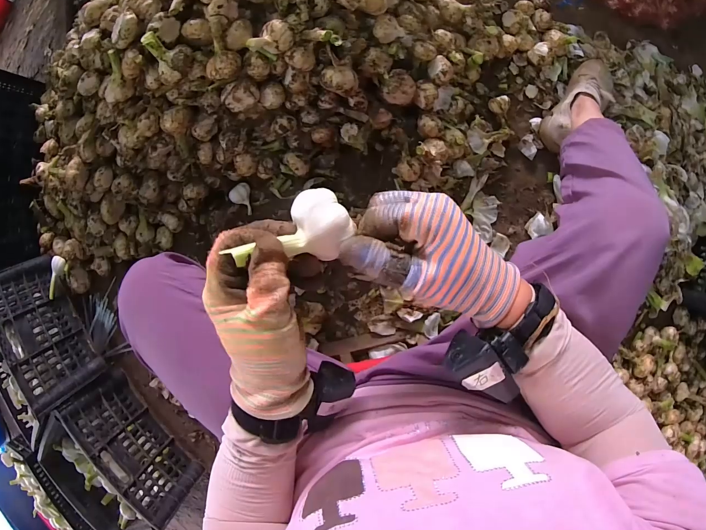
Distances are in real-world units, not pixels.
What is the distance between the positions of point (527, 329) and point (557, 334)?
2.9 centimetres

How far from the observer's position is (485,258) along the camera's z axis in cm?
21.9

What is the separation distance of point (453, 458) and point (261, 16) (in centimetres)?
58.0

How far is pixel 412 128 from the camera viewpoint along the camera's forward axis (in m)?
0.53

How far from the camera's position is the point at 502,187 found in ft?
1.85

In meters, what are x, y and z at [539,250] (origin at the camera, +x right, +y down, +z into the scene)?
(0.191, -0.014, 0.312)

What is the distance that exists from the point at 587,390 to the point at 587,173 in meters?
0.26

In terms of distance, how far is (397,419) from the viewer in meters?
0.28

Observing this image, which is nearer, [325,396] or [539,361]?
[539,361]

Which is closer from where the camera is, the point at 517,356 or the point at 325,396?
the point at 517,356

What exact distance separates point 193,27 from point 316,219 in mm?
380

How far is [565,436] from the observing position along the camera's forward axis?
24.4cm

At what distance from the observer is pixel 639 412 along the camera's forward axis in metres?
0.20

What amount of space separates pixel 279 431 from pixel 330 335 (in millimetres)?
406

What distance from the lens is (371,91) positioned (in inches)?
19.85

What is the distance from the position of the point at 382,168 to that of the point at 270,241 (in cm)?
40.9

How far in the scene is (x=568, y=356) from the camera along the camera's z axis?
0.22 m

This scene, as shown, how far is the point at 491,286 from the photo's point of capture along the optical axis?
0.713 feet

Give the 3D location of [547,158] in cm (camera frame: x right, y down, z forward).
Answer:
(36.5, -20.4, 55.0)

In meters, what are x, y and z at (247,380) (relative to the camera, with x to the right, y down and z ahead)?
(-0.075, 0.080, 0.221)
